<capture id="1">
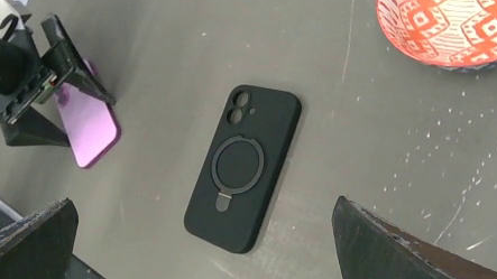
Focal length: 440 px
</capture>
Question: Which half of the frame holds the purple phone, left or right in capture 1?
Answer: left

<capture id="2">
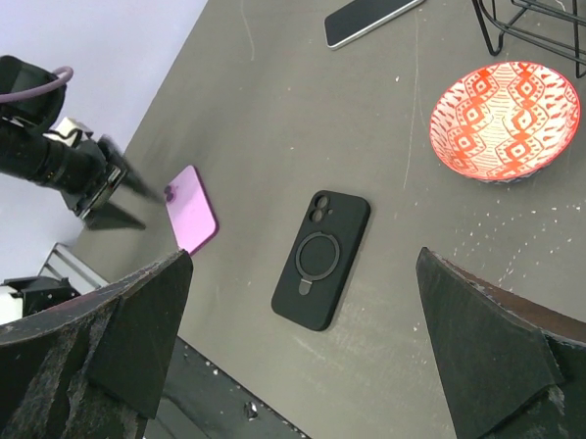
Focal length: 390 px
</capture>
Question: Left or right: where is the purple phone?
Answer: left

